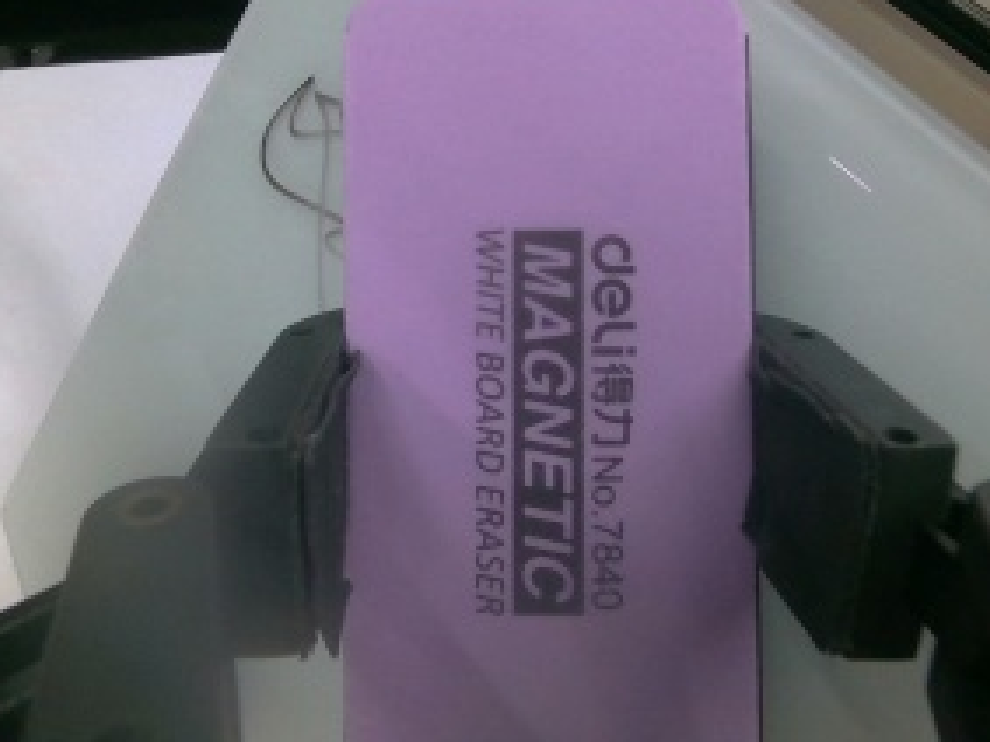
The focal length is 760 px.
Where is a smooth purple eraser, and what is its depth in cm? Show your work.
Location: (550, 295)
Endpoints: (365, 357), (746, 357)
Apparent size = 746 - 365 = 381 px
Actual size ≈ 4.4 cm
Depth = focal length · actual size / apparent size = 760 · 4.4 / 381 = 8.8 cm
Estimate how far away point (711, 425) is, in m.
0.086
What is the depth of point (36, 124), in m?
0.434
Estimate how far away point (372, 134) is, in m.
0.091
